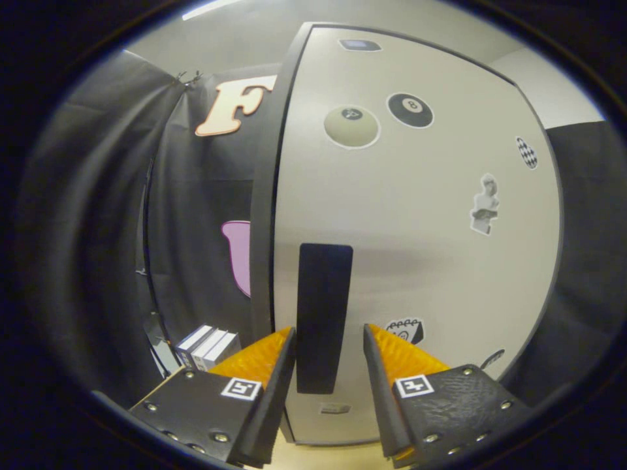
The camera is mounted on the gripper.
* **farther from camera (the pale cabinet door located at x=419, y=261 vs pixel x=157, y=282):** pixel x=157, y=282
* **pixel x=441, y=236 range from camera (mm):** 134
* **estimated depth of pixel x=225, y=217 (mm):** 450
* **camera-to-pixel x=327, y=112 distance (mm):** 126
* **pixel x=159, y=199 depth value (mm):** 428
